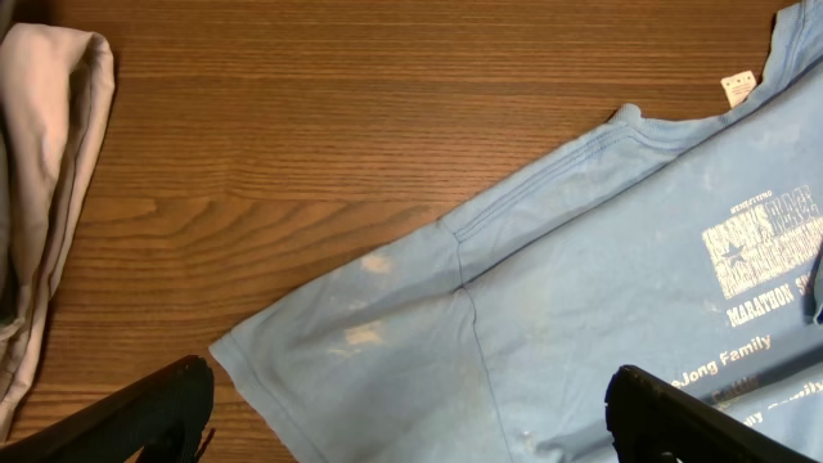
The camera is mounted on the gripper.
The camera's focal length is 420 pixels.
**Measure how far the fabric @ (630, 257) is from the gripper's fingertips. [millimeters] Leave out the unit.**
253

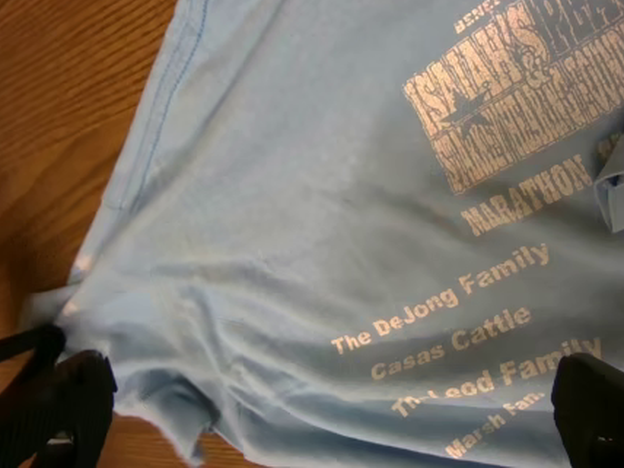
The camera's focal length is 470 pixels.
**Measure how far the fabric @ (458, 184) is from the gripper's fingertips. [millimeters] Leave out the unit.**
117

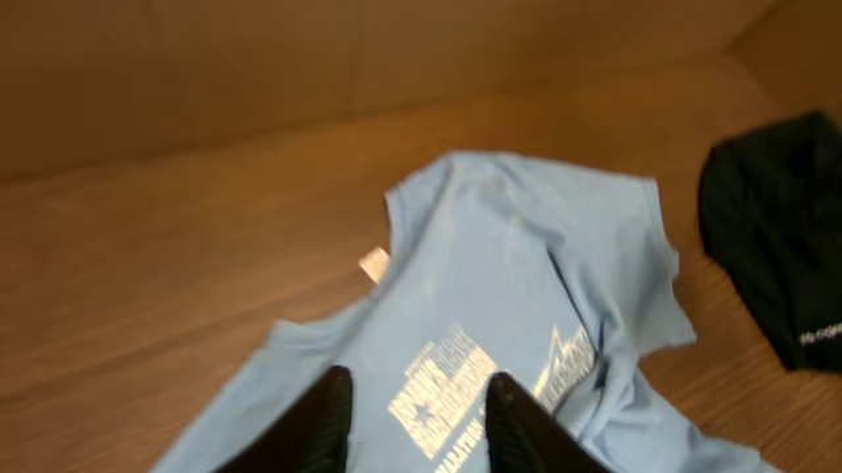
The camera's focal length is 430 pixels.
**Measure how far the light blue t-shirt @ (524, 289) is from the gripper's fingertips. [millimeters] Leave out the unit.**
321

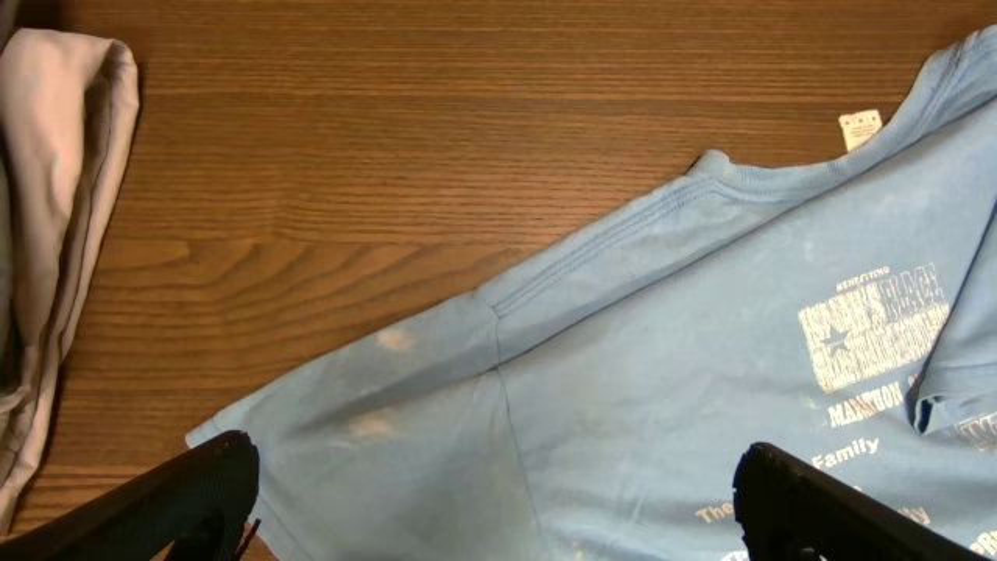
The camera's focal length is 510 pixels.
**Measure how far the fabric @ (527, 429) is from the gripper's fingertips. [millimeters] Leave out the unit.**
193

